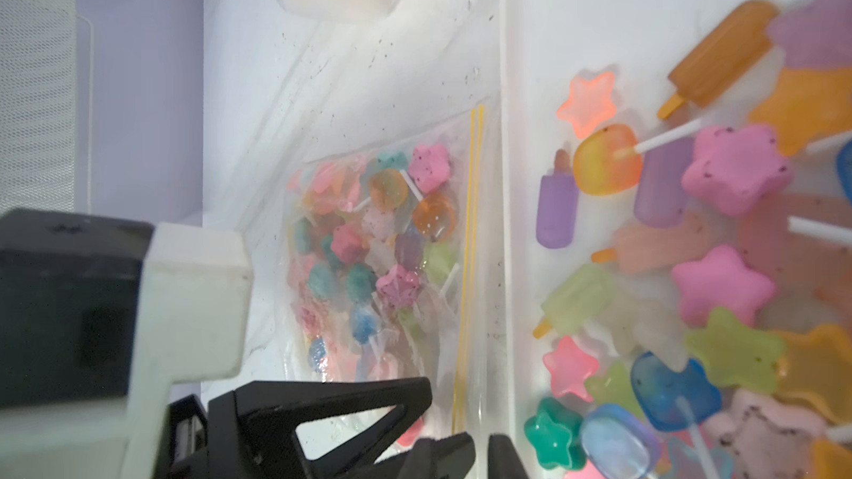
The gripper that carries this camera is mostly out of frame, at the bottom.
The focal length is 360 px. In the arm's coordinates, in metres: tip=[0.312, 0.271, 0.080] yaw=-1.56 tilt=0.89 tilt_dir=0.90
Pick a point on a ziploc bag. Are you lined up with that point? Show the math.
Ziploc bag: pixel (387, 214)
Going straight down, the gripper lands at: (554, 404)
Gap right in the image ≈ -0.107 m
Gap up in the image ≈ 0.077 m
Image right, in the arm's axes = (cos(yaw), sin(yaw)) = (cos(-1.56), sin(-1.56)) = (0.011, -1.000)
Image up, in the arm's axes = (-sin(yaw), cos(yaw)) = (1.000, 0.011)
Move = gap right × image right + gap up × image up = -0.107 × (0.011, -1.000) + 0.077 × (1.000, 0.011) = (0.076, 0.108) m
Goal = tip + move = (0.312, 0.271) + (0.076, 0.108) = (0.388, 0.379) m
Distance to move = √(0.076² + 0.108²) = 0.132 m
Lined up (within 0.02 m)? 0.132 ≥ 0.02, so no
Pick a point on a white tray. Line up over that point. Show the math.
White tray: pixel (618, 6)
Going straight down, the gripper lands at: (554, 404)
Gap right in the image ≈ 0.023 m
Gap up in the image ≈ 0.134 m
Image right, in the arm's axes = (cos(yaw), sin(yaw)) = (cos(-1.56), sin(-1.56)) = (0.011, -1.000)
Image up, in the arm's axes = (-sin(yaw), cos(yaw)) = (1.000, 0.011)
Move = gap right × image right + gap up × image up = 0.023 × (0.011, -1.000) + 0.134 × (1.000, 0.011) = (0.134, -0.022) m
Goal = tip + move = (0.312, 0.271) + (0.134, -0.022) = (0.446, 0.249) m
Distance to move = √(0.134² + (-0.022)²) = 0.136 m
Lined up before moving (within 0.02 m)? 0.136 ≥ 0.02, so no
